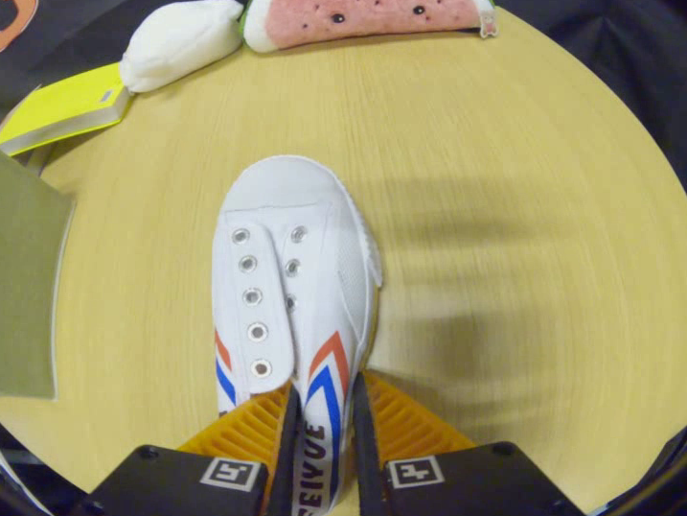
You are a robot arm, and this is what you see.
greater camera distance (the wooden table at pixel x=520, y=237, the surface at x=90, y=144) = the surface at x=90, y=144
greater camera distance (the surface at x=289, y=49, the white canvas shoe at pixel x=289, y=275) = the surface at x=289, y=49
greater camera distance (the surface at x=228, y=347, the surface at x=509, y=316) = the surface at x=509, y=316
greater camera distance (the surface at x=276, y=472, the surface at x=186, y=258) = the surface at x=186, y=258
camera depth of the surface at x=234, y=152 = 0.23 meters
